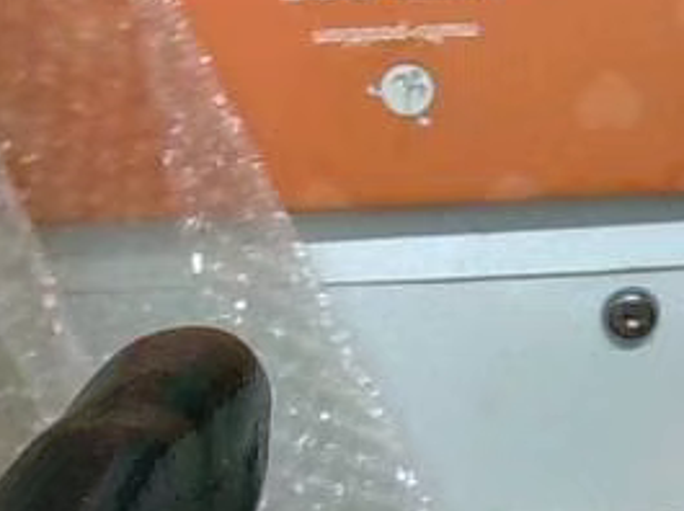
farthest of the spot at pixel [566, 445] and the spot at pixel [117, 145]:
spot at pixel [566, 445]
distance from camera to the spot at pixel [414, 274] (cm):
37.1
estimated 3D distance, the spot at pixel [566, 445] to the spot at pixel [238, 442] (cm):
33.0
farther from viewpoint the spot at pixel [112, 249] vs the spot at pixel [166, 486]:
spot at pixel [112, 249]
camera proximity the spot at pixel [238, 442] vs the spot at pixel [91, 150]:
spot at pixel [238, 442]
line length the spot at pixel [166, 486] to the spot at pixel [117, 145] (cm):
26.6
